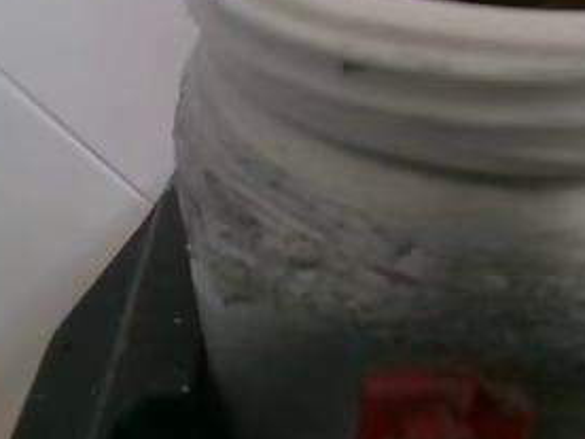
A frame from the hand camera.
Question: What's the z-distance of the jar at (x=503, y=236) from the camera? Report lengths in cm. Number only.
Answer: 5.3

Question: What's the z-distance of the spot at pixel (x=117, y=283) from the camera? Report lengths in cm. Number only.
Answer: 7.3

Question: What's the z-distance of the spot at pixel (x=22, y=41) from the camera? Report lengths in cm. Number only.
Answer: 55.9

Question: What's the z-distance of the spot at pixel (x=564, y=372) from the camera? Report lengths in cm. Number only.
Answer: 5.5

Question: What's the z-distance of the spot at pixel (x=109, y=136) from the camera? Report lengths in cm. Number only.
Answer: 59.4

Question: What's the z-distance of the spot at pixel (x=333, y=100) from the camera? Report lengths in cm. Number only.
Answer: 5.2

